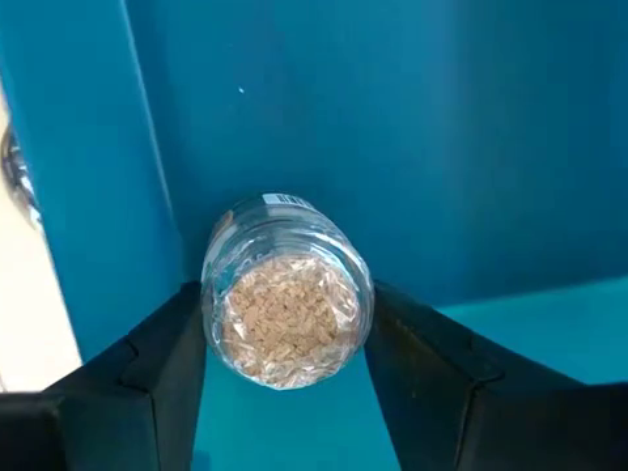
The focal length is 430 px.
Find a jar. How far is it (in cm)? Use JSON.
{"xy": [287, 281], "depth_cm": 8.6}
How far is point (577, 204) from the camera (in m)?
0.144
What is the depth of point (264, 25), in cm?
13.4
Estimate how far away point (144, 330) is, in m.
0.078
